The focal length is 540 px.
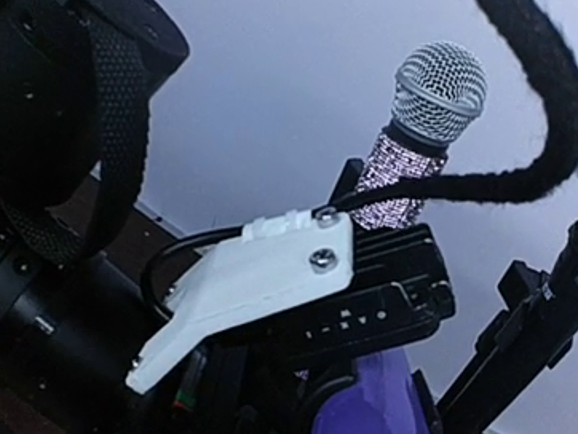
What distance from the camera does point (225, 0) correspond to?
0.67 meters

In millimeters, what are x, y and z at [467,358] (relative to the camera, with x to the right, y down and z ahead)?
(230, 186, 665)

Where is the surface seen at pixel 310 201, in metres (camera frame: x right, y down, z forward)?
(0.028, -0.020, 0.704)

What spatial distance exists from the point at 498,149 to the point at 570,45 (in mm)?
143

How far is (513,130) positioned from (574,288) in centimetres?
32.5

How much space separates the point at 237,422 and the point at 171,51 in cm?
10.9

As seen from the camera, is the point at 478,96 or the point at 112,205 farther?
the point at 478,96

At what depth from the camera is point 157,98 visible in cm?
76.7

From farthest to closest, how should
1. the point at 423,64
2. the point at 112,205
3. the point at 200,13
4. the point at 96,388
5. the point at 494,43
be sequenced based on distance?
the point at 200,13 > the point at 494,43 > the point at 423,64 > the point at 96,388 > the point at 112,205

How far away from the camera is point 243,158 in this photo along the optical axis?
0.73 m

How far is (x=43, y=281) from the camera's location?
0.495 feet

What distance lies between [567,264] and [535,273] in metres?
0.08

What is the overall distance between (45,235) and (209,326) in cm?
5.7

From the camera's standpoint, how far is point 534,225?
1.893 ft

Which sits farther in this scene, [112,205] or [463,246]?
[463,246]

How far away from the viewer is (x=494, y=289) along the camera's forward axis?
62.1 centimetres

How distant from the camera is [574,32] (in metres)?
0.49

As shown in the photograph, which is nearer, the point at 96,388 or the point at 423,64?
the point at 96,388

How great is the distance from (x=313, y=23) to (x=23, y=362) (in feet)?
1.85

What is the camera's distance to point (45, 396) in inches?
5.95

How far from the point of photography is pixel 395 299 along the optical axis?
13.5 cm

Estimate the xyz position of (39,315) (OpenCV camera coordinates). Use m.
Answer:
(-0.074, 0.028, 0.147)

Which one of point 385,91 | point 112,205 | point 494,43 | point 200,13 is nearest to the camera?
point 112,205
